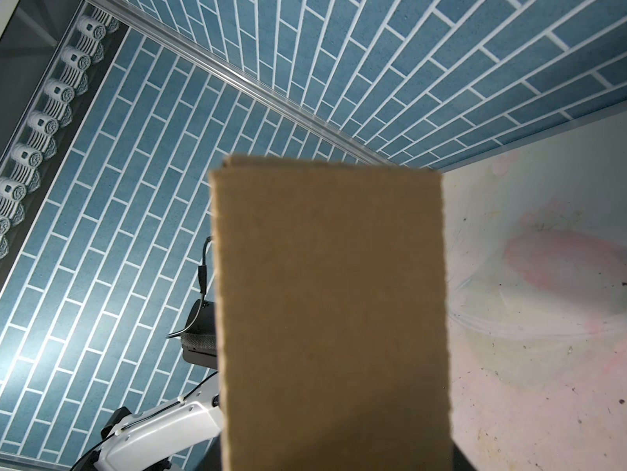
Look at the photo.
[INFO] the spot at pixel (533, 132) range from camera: 45 centimetres
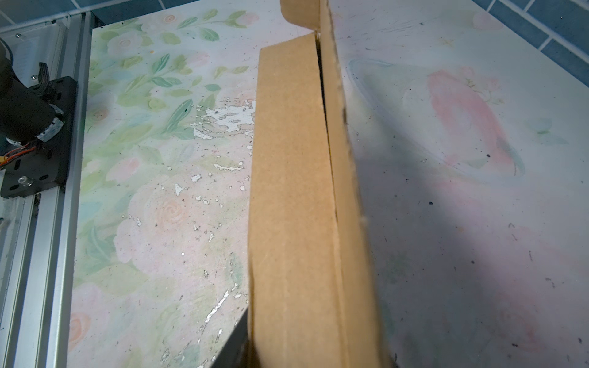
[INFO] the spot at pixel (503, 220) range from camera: 23 centimetres
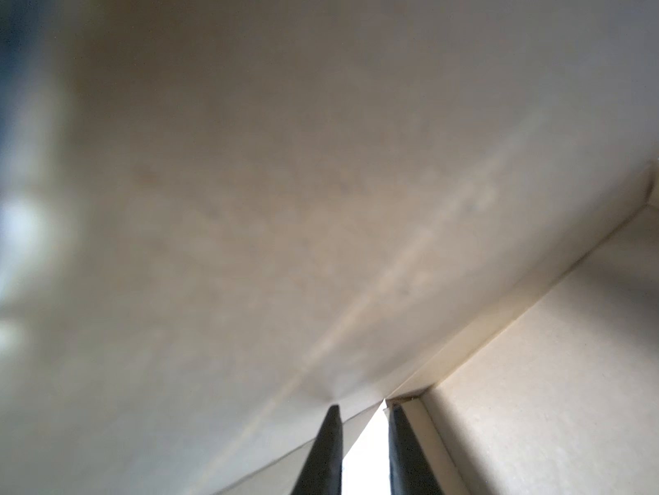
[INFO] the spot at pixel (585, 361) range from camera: 14 centimetres
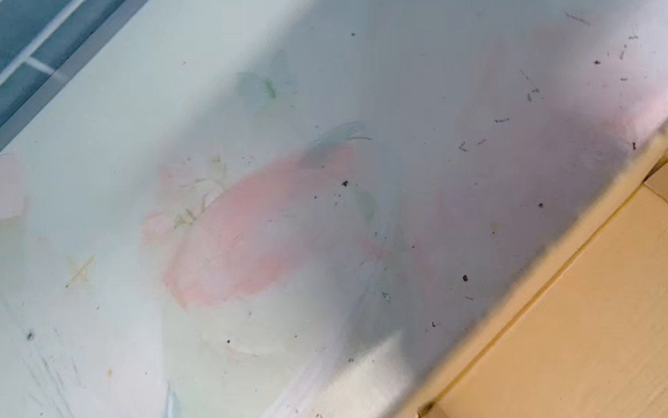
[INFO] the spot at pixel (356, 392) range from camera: 31 centimetres
